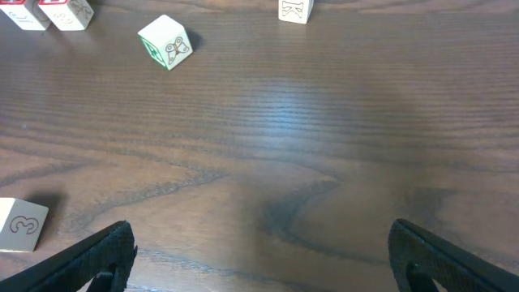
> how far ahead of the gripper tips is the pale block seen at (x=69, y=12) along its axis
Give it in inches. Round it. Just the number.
8
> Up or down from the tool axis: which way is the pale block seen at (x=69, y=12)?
up
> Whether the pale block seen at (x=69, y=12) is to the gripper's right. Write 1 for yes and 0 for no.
0
